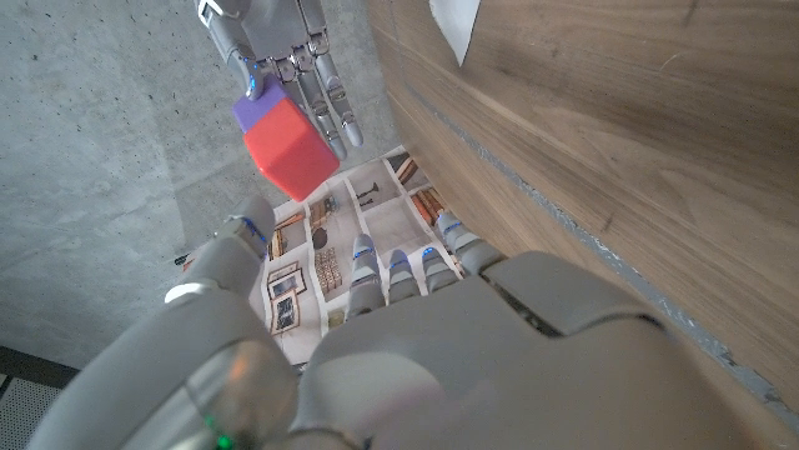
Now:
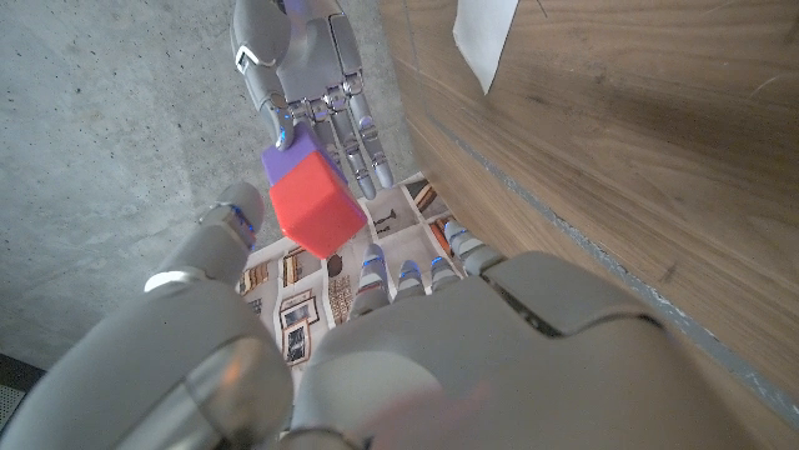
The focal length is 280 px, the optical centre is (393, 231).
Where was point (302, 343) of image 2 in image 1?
[291, 311]
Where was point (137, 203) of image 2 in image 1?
[111, 179]
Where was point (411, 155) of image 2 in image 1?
[392, 128]
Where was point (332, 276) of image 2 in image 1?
[318, 249]
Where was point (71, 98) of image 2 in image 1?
[28, 65]
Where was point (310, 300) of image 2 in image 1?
[297, 271]
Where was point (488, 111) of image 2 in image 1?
[463, 83]
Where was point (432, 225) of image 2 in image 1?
[414, 197]
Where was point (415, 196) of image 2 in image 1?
[396, 170]
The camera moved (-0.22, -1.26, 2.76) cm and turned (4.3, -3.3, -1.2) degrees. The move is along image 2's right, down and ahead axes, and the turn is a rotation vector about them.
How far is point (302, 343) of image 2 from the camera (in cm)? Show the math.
Match in image 1: (291, 311)
Lens distortion: small, but non-square pixels can throw off triangulation
Depth ≈ 64.3 cm
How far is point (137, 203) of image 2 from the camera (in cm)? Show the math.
Match in image 1: (111, 179)
Lens distortion: small
Corrected for the turn = (111, 179) rotated by (-4.3, 3.3, 1.2) degrees = (145, 197)
Disparity in x = 145 - 137 = 8 px, too small to triangulate
Depth ≈ 80.8 cm
